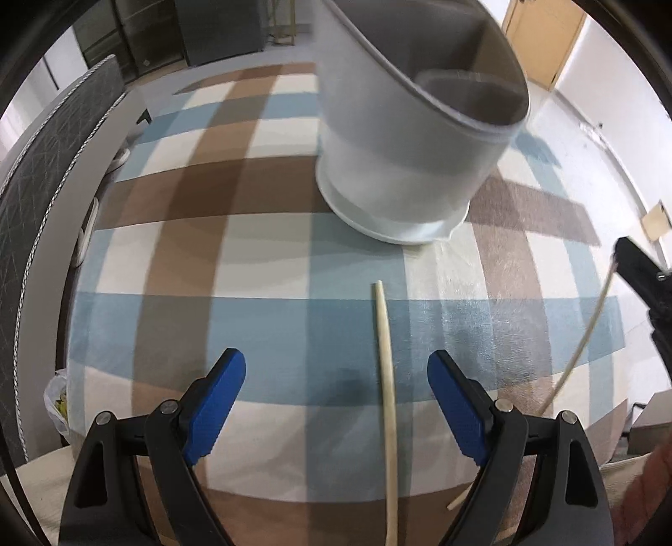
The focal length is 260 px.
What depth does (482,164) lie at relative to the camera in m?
0.095

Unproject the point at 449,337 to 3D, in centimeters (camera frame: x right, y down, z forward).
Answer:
(7.2, 3.2, 15.0)

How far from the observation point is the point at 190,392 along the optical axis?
3.06 inches

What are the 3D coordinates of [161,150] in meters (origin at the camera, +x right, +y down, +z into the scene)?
(-0.190, -0.149, 0.206)

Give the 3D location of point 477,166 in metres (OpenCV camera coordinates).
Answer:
(0.065, -0.055, 0.096)

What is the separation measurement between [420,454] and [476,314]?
0.098 m

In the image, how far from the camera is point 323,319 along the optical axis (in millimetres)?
151

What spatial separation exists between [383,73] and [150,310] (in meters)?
0.190

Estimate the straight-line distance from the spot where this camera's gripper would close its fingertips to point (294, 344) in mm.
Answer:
28

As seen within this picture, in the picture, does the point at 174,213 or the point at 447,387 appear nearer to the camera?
the point at 447,387

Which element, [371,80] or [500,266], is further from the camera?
[500,266]

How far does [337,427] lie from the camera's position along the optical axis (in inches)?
5.12

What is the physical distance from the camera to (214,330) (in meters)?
0.146

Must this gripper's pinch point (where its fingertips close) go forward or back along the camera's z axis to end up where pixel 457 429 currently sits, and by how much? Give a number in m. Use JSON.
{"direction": "back", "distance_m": 0.052}

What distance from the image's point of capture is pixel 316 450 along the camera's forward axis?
12.5cm

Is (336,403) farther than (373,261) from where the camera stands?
No

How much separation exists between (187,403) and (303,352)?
0.080 meters

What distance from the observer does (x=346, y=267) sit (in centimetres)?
16.4

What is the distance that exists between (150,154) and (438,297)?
31.5 cm

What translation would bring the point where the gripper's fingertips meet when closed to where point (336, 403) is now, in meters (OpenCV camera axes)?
(0.001, 0.031, 0.004)

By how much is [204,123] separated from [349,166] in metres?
0.219

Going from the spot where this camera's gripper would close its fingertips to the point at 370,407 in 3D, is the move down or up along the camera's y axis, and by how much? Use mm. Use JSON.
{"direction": "down", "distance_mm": 34}

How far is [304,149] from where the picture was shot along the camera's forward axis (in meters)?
0.202

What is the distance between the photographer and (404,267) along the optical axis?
0.165m

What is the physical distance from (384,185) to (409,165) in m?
0.021

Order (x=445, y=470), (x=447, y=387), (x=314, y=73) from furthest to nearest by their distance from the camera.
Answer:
(x=314, y=73) > (x=445, y=470) > (x=447, y=387)

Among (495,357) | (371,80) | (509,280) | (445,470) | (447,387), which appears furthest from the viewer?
(509,280)
